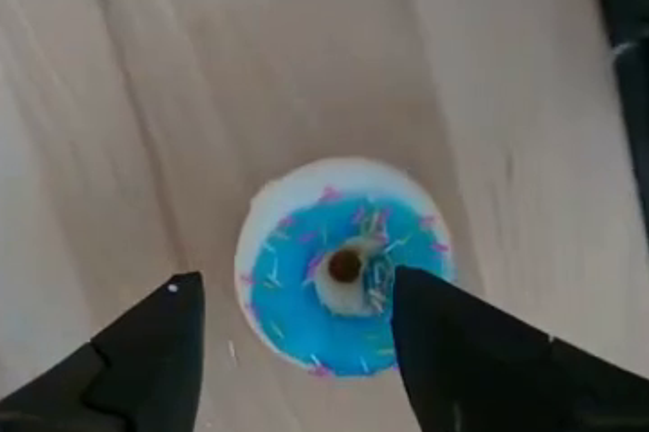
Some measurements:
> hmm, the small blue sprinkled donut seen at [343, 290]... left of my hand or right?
Right.
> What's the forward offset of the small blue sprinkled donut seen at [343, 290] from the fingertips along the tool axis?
15 millimeters.
